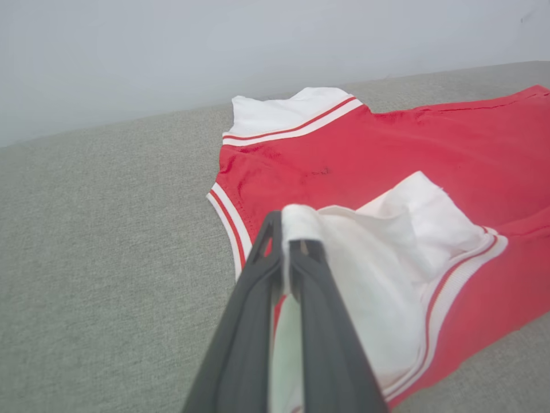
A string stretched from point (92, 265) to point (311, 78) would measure 48.5 cm.
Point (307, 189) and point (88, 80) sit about 43.7 cm from each other.
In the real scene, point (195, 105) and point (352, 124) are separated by 34.4 cm, point to point.
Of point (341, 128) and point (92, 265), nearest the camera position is point (92, 265).
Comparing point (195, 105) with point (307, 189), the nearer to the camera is point (307, 189).
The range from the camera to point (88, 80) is 46.1 cm.
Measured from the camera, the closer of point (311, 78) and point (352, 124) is point (352, 124).
